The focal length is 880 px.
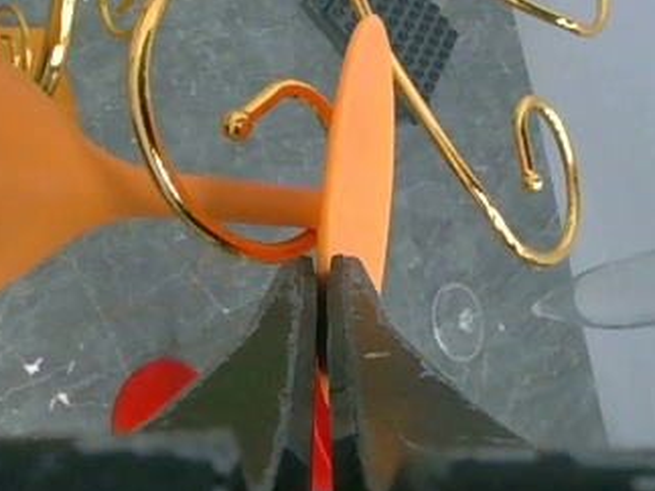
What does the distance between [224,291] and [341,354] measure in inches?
19.42

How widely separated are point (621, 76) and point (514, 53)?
116 millimetres

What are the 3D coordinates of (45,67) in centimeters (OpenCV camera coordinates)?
(-10.6, -6.7, 32.5)

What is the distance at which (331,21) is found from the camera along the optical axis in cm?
70.6

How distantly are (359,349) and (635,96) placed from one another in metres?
0.88

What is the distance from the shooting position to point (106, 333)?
0.52 m

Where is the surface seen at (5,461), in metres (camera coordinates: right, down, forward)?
(-0.012, 0.008, 0.034)

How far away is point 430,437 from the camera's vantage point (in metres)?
0.08

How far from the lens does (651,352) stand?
0.91m

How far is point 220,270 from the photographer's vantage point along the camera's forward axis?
0.59 m

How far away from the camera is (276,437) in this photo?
0.252 ft

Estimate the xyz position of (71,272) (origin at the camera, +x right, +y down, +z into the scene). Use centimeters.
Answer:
(-14.7, 1.5, 51.1)

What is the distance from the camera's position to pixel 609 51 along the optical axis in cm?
92.2

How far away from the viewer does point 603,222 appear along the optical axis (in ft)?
3.08

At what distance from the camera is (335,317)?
0.368 feet
